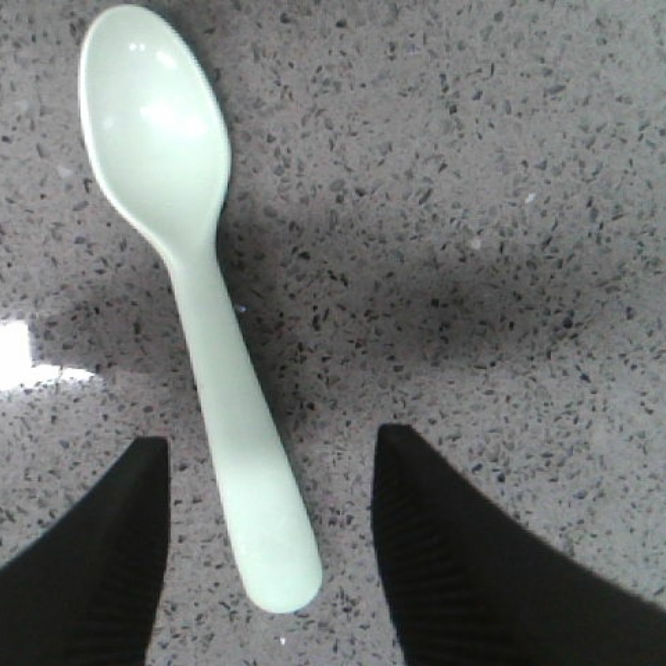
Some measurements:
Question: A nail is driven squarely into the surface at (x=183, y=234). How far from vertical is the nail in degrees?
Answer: 7°

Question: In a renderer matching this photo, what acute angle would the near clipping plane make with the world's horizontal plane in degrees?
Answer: 15°

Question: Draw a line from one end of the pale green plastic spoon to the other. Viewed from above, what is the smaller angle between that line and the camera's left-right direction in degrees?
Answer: 77°

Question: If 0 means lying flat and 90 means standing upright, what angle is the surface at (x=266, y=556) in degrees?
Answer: 16°

